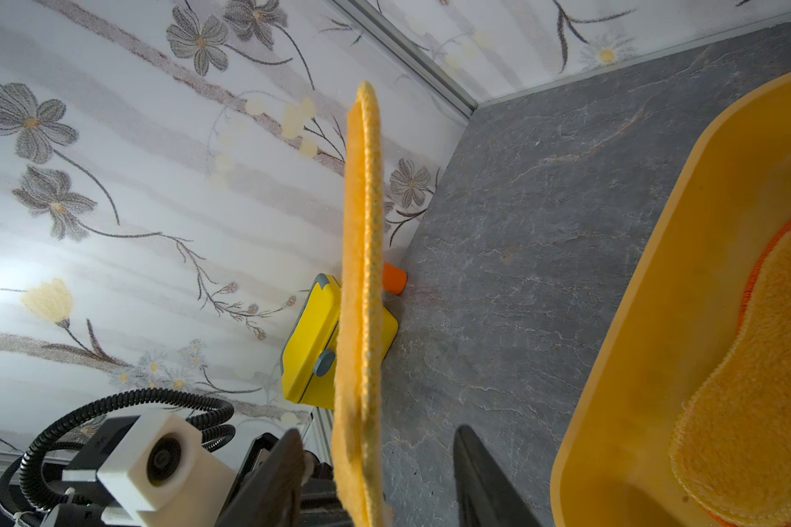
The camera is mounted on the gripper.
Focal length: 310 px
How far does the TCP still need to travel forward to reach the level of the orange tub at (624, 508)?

Roughly 8.0 centimeters ahead of the tips.

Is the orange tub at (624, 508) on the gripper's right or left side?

right

